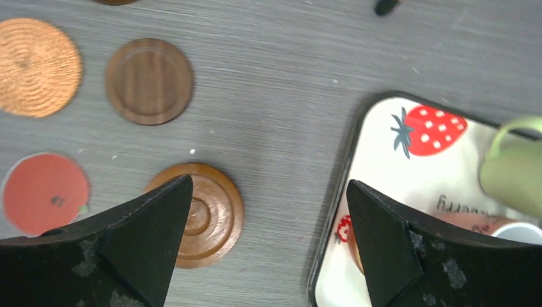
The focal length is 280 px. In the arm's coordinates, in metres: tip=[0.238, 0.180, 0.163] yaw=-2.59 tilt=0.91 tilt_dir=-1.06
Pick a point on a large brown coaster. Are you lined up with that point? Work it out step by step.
Large brown coaster: at (40, 59)
Where the gripper would land, going straight down: (262, 173)
Offset right in the image ≈ -0.223 m
Offset up in the image ≈ 0.115 m
Image right, in the arm's axes = (cos(yaw), sin(yaw)) = (cos(-2.59), sin(-2.59)) = (-0.852, -0.524)
Image up, in the arm's axes = (-sin(yaw), cos(yaw)) = (0.524, -0.852)
Move = offset right × image right + offset up × image up = -0.223 × (-0.852, -0.524) + 0.115 × (0.524, -0.852) = (0.250, 0.019) m
Target = tip + move = (0.238, 0.180) + (0.250, 0.019) = (0.488, 0.199) m
Length of the move = √(0.250² + 0.019²) = 0.251 m
Lined up (within 0.02 m)? 0.251 ≥ 0.02, so no
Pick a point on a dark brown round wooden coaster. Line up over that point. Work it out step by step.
Dark brown round wooden coaster: at (149, 76)
Where the gripper would land, going straight down: (262, 173)
Offset right in the image ≈ -0.117 m
Offset up in the image ≈ 0.100 m
Image right, in the arm's axes = (cos(yaw), sin(yaw)) = (cos(-2.59), sin(-2.59)) = (-0.852, -0.524)
Image up, in the arm's axes = (-sin(yaw), cos(yaw)) = (0.524, -0.852)
Move = offset right × image right + offset up × image up = -0.117 × (-0.852, -0.524) + 0.100 × (0.524, -0.852) = (0.152, -0.024) m
Target = tip + move = (0.238, 0.180) + (0.152, -0.024) = (0.390, 0.156) m
Length of the move = √(0.152² + (-0.024)²) = 0.154 m
Already lined up (within 0.02 m)? 0.154 ≥ 0.02, so no
